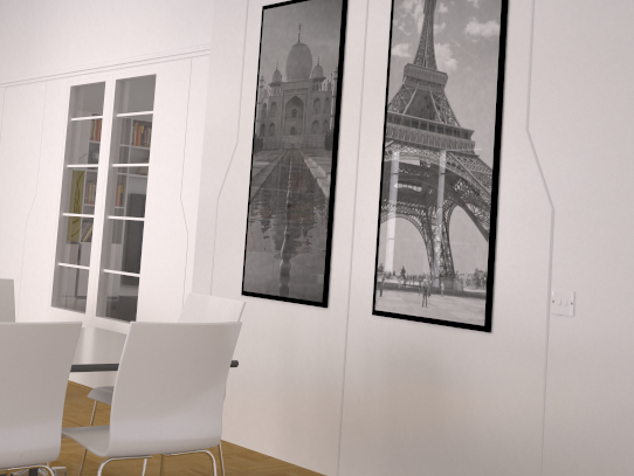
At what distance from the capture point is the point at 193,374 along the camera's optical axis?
3.80m

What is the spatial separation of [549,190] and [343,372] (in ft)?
5.28

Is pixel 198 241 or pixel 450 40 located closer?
pixel 450 40

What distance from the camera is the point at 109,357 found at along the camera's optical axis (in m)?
4.19

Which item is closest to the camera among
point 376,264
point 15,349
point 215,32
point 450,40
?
point 15,349

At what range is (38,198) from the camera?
29.2 ft

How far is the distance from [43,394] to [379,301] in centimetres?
231

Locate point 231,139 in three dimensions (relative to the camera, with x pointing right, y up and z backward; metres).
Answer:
(-0.54, 0.62, -6.50)

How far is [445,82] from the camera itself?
5122 mm

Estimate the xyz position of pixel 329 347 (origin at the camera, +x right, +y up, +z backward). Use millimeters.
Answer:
(64, -591, -5703)

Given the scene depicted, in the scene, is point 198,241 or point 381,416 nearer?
point 381,416

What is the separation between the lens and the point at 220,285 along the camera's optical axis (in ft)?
21.3

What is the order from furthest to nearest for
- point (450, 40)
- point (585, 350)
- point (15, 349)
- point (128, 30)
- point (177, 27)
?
1. point (128, 30)
2. point (177, 27)
3. point (450, 40)
4. point (585, 350)
5. point (15, 349)

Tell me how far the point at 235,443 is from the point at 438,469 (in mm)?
1617

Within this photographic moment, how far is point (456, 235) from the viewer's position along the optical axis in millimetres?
5022

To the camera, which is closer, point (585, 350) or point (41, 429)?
point (41, 429)

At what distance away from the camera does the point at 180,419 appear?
12.4 ft

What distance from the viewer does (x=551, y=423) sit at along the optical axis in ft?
15.1

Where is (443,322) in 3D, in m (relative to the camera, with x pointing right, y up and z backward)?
(0.61, -0.40, -5.08)

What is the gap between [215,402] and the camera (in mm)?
3915

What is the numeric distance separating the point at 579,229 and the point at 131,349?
203 centimetres

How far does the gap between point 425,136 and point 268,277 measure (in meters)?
1.43

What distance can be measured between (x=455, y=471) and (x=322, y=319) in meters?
1.18
